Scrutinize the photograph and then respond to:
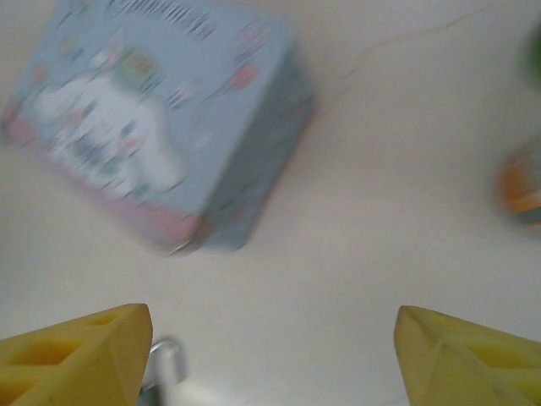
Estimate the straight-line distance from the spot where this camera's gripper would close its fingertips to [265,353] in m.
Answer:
0.135

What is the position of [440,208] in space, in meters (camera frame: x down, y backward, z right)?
(0.004, -0.191, 0.101)

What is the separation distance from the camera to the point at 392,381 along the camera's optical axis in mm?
186

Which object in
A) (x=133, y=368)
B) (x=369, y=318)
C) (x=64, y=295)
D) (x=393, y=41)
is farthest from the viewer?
(x=64, y=295)

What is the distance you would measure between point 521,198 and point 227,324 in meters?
0.181

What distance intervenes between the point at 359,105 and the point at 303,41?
66 mm

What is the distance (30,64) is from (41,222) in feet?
0.474

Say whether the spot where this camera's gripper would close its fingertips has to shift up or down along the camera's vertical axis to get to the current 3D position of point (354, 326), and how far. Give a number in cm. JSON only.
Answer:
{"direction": "down", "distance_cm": 4.0}

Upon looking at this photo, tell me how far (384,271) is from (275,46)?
0.455ft

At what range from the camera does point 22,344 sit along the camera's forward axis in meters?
0.069

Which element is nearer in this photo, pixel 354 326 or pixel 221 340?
pixel 354 326

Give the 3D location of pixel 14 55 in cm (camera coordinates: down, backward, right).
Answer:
(-15.7, -35.2, -27.1)

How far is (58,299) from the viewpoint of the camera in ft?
0.913

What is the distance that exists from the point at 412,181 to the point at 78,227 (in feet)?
0.875

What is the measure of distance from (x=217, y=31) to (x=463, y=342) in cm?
16.9

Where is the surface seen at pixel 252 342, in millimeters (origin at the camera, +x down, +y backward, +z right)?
(92, -216, -10)

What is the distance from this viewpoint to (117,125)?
0.185 metres

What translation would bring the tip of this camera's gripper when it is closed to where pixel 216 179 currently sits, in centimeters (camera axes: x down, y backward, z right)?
(-4.5, -6.4, -2.6)

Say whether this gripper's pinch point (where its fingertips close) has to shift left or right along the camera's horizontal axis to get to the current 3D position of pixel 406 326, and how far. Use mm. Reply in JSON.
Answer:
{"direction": "right", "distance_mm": 35}

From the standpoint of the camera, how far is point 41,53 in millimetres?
217

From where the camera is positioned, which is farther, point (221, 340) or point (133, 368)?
point (221, 340)

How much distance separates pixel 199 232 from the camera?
16.2 centimetres

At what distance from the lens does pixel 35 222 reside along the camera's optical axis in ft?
0.991

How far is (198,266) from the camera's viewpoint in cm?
23.8

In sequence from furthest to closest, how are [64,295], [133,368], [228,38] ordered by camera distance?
[64,295] → [228,38] → [133,368]

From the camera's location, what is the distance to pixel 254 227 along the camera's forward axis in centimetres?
22.8

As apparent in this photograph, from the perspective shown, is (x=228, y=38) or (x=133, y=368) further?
(x=228, y=38)
